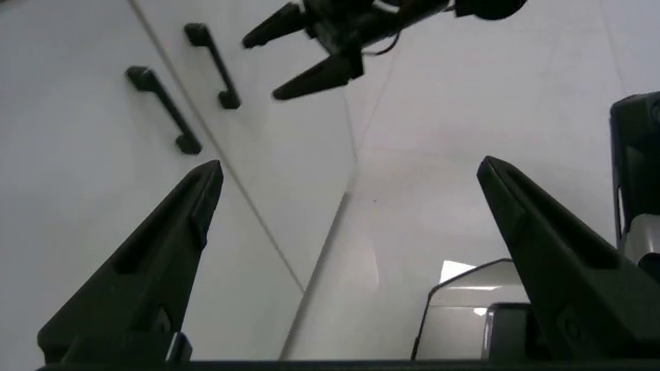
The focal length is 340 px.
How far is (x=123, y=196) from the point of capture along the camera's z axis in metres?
0.317

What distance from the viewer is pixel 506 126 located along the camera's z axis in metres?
1.035

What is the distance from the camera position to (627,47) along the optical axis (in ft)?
3.716

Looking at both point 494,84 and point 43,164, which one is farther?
point 494,84

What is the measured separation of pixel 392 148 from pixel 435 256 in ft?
1.220

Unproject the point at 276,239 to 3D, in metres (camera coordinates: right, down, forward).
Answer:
(-0.091, 0.092, 0.579)

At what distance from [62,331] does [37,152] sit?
0.253 metres

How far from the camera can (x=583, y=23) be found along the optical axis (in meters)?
1.240

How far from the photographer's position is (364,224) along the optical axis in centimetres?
93.2

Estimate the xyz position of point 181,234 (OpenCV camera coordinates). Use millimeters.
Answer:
(-41, 13, 93)

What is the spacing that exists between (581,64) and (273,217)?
116.2 centimetres

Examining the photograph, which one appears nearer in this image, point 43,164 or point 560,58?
point 43,164

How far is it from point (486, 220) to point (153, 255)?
2.994 feet

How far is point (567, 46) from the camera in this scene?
1.187m

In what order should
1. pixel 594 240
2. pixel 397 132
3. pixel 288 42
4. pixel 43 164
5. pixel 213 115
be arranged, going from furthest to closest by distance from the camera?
1. pixel 397 132
2. pixel 288 42
3. pixel 213 115
4. pixel 43 164
5. pixel 594 240

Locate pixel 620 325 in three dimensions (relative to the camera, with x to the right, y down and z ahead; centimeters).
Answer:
(5.8, 2.8, 6.8)

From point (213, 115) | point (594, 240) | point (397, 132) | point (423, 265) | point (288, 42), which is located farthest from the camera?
point (397, 132)

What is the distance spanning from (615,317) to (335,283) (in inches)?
32.03

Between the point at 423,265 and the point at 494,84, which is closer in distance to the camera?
the point at 423,265

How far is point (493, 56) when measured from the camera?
1224 mm

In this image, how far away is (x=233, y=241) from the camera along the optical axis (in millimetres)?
474

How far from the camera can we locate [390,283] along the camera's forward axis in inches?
32.62

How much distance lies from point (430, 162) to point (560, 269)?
37.72 inches
